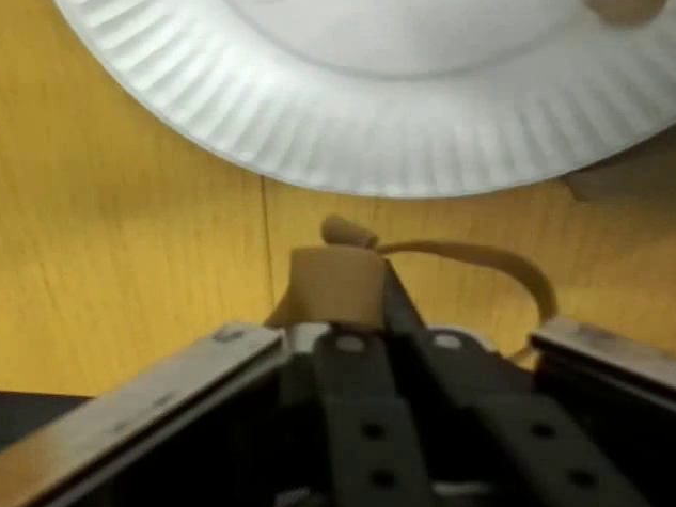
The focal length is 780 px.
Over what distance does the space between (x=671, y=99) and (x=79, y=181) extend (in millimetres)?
215

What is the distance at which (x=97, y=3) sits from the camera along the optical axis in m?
0.237

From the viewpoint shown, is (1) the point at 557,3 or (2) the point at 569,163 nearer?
(1) the point at 557,3

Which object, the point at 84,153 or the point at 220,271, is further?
the point at 220,271

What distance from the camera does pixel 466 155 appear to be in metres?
0.279

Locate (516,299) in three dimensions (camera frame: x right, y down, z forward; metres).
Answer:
(0.075, 0.019, 0.350)

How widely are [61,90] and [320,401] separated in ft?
0.699

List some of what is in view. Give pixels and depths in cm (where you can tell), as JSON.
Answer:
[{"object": "rounded triangular tan band", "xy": [629, 8]}, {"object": "round white paper plate", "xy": [383, 138], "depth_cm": 27.8}]

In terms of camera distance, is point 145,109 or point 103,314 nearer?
point 145,109

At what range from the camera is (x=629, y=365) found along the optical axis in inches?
4.95

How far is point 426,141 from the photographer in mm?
278

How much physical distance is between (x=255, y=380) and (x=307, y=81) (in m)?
0.169

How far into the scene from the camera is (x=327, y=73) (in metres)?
0.266

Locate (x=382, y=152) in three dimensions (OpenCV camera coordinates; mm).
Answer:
(15, -36, 281)

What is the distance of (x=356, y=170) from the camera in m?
0.285

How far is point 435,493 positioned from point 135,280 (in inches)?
11.17

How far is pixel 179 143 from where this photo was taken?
295mm

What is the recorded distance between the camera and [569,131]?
268mm
